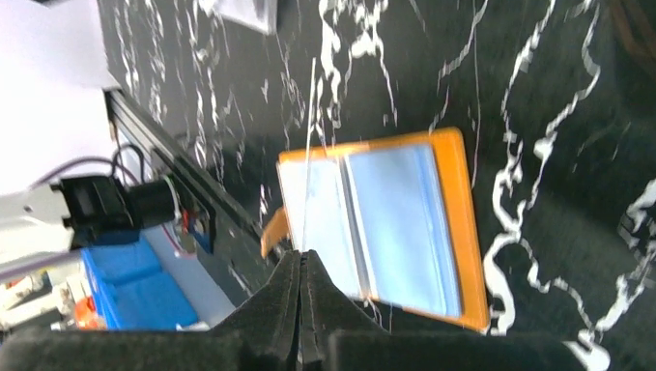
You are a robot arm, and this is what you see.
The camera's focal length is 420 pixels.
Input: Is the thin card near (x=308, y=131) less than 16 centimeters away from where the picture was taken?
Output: nope
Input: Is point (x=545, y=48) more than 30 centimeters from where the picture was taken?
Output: nope
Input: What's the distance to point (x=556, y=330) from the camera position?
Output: It's roughly 19.0 centimeters from the lens.
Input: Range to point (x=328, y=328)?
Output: That's 7.7 centimeters.
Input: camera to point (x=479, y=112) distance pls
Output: It's about 19.5 centimeters away.
